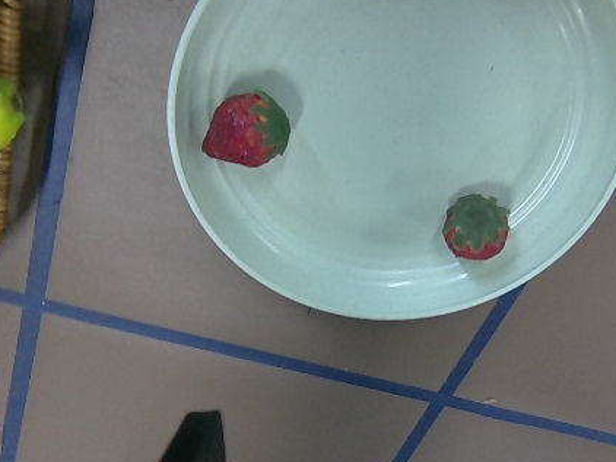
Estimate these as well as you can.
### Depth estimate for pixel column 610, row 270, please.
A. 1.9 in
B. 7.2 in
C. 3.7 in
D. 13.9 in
D.

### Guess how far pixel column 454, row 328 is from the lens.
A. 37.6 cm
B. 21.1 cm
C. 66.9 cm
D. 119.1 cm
A.

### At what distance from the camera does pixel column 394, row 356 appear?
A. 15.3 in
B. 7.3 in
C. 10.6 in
A.

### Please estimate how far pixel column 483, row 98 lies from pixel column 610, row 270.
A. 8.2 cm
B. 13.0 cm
B.

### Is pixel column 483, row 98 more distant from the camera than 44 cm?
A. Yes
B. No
B.

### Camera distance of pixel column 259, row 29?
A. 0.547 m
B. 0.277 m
B.

